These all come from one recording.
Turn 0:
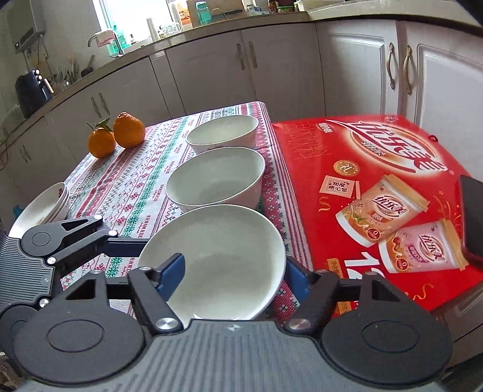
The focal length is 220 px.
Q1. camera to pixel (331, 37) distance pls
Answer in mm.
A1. 682 millimetres

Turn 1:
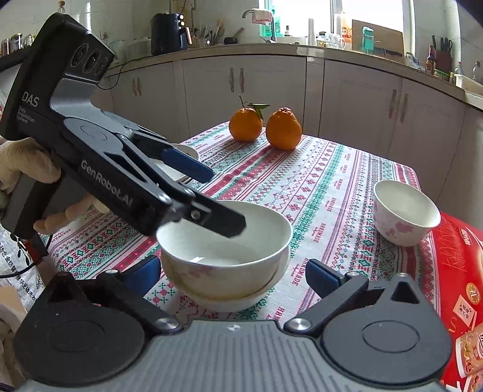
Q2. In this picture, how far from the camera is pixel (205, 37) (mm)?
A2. 1323 millimetres

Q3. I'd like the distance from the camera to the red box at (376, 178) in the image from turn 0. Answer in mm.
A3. 261 millimetres

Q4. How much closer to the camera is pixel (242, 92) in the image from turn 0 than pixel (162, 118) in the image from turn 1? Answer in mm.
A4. 426 millimetres

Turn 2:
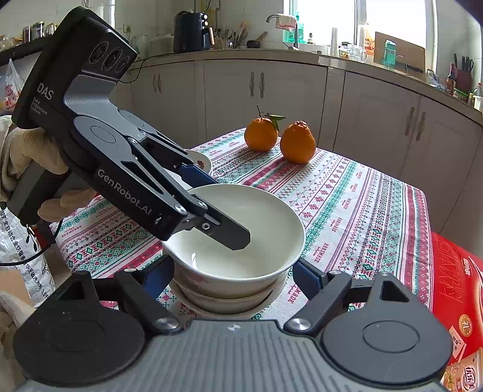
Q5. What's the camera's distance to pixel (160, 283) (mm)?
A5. 111 millimetres

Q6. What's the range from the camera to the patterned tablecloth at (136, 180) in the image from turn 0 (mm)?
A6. 371 millimetres

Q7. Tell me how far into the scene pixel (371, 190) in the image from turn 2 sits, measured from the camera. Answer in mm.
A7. 399 millimetres

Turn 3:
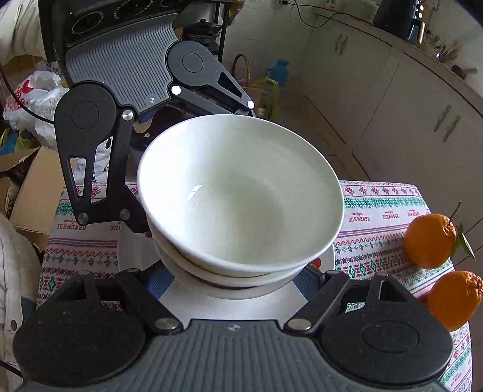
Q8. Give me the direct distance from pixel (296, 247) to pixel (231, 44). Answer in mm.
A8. 1616 millimetres

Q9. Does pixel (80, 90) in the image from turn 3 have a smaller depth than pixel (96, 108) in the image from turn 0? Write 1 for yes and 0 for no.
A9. 1

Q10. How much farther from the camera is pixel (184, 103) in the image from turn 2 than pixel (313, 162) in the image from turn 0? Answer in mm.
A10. 1093 millimetres

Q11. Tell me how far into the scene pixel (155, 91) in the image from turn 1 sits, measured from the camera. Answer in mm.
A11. 1340 millimetres

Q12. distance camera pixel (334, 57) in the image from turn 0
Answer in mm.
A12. 762 millimetres

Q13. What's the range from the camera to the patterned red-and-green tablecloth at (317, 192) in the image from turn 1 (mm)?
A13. 343 millimetres

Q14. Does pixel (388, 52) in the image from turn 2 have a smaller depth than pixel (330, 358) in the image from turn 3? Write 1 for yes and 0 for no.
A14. 0

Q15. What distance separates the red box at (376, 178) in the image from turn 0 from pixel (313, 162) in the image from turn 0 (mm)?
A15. 96 millimetres

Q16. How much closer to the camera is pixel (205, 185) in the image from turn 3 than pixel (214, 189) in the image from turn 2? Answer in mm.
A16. 42 millimetres

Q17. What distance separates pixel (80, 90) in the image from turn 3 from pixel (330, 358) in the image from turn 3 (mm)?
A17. 166 millimetres

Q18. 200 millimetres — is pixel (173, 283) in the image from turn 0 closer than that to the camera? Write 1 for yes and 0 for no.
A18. 1

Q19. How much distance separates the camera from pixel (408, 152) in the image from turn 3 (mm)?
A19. 755 millimetres

